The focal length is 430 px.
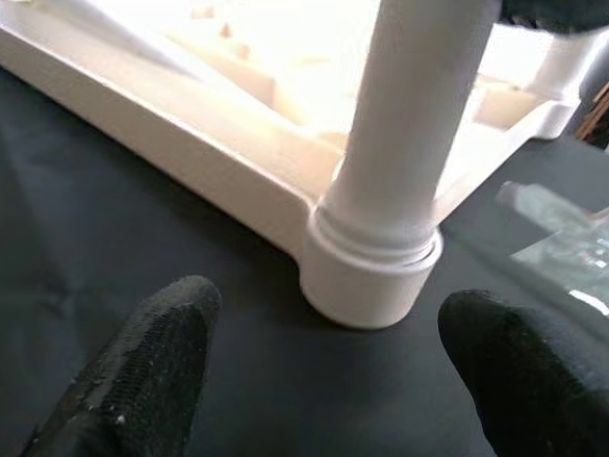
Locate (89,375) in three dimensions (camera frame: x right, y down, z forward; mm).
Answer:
(-32, 22, 63)

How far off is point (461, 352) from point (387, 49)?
0.08 metres

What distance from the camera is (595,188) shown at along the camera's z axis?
33.2 centimetres

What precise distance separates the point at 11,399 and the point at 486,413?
0.13m

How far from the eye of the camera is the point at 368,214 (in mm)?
142

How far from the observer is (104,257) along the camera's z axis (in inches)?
7.24

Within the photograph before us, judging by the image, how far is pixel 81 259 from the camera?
0.18m

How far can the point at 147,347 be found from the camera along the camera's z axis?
2.68 inches

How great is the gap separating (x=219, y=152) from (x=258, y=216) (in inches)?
1.32

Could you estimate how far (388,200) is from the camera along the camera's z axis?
5.41 inches

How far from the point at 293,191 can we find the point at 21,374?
0.368 ft

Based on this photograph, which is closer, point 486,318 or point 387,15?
point 486,318

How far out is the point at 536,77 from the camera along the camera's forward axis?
0.42 meters

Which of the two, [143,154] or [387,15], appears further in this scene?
[143,154]

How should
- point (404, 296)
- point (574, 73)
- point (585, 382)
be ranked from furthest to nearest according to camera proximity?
point (574, 73) → point (404, 296) → point (585, 382)

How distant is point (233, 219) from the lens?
0.702ft

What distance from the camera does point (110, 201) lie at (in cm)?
21.7

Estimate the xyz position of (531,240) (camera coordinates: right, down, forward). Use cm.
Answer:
(13.2, 0.7, 24.5)

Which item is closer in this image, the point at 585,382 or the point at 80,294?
the point at 585,382

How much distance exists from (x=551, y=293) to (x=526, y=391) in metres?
0.16

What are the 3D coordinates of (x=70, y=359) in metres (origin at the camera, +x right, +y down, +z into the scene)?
(-0.078, 0.044, 0.142)

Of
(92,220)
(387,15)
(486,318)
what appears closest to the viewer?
(486,318)
